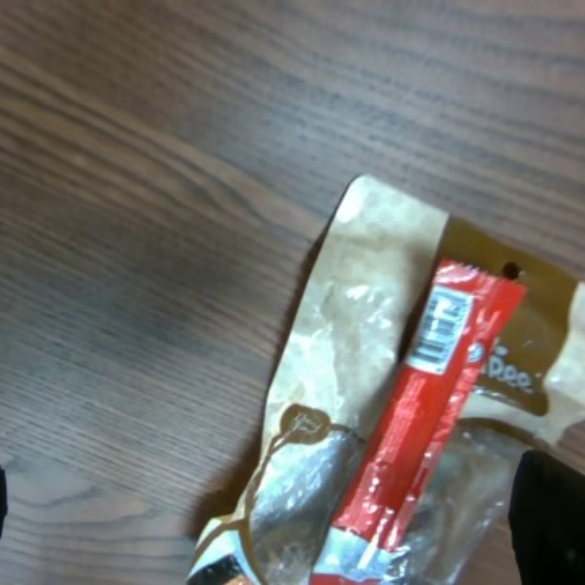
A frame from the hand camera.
I need to line up with the snack pouch @ (551,372). How far sideways? Report lengths in meters. right by 0.131 m
how much left or right till im lined up with the barcode
Report lengths in meters. right by 0.075 m
0.06 m forward along the gripper axis — would that still leave it short of the barcode? Reply YES or NO. YES
How far ahead, along the approach direction, is the snack pouch @ (551,372) from the gripper fingers? Report lengths in meters. 0.117 m
